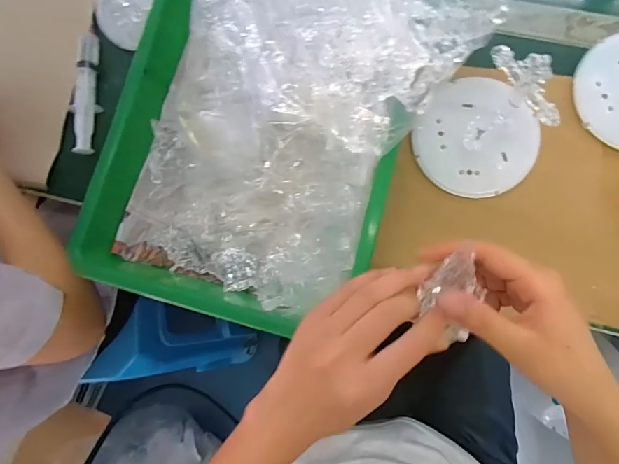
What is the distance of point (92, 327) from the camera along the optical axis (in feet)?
1.572

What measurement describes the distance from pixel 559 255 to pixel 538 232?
0.030 m

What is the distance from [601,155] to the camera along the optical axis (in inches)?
15.79

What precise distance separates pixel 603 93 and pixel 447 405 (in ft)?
1.315

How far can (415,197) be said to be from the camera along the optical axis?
428 mm

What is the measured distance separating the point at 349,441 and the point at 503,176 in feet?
1.091

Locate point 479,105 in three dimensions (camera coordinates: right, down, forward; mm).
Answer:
(182, -136, 425)

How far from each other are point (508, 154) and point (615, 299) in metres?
0.181

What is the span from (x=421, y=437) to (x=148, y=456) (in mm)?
925

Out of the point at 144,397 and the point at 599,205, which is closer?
the point at 599,205

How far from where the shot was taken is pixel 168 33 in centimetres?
42.8

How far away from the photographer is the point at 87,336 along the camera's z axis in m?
0.475

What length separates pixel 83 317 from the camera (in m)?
0.468

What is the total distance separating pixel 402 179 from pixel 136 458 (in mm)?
1067

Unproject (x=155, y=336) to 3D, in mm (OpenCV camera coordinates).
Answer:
(-282, 194, 798)

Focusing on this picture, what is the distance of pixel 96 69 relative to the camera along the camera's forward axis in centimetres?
50.0

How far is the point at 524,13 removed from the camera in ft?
1.427

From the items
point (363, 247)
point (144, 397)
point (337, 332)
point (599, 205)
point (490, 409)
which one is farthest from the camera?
point (144, 397)

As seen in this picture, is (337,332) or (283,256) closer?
(337,332)

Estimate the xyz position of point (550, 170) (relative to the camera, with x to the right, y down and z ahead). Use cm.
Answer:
(25.1, -6.4, 40.7)

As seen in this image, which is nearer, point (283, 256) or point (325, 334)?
point (325, 334)

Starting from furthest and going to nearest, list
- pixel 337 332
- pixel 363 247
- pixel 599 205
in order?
1. pixel 599 205
2. pixel 363 247
3. pixel 337 332

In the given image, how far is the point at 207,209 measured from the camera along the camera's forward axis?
43.7 centimetres
